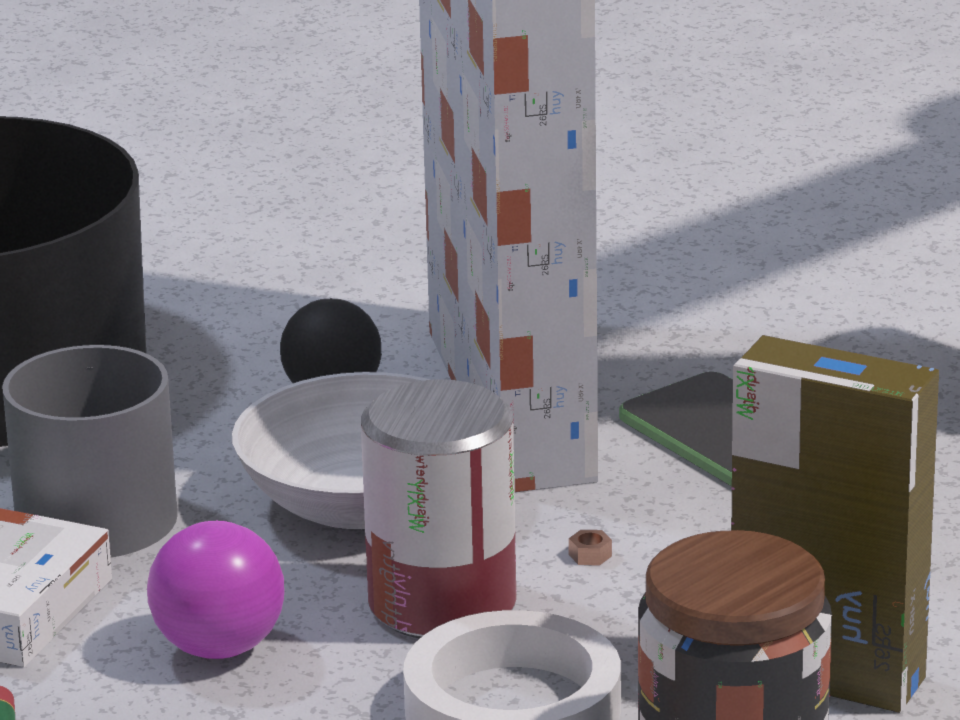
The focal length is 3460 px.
**Question:** Distance of the ball seen at (329, 341) from the lens? Answer in feet.
**Answer:** About 6.2 ft

**Question:** I want to know how far the can seen at (438, 504) is from the camera. Answer in feet.
**Answer:** About 5.4 ft

**Question:** Tell me the distance from the viewpoint to point (417, 164). Answer in feet.
**Answer:** About 7.3 ft

**Question:** I want to know how far point (877, 544) is from the camera. Answer in feet.
**Answer:** About 5.2 ft

**Question:** So how far away from us is the jar seen at (734, 631) in this picture? Answer in feet.
**Answer:** About 4.9 ft

**Question:** how much behind point (593, 681) is point (149, 264)
Answer in feet.
**Answer:** About 1.6 ft

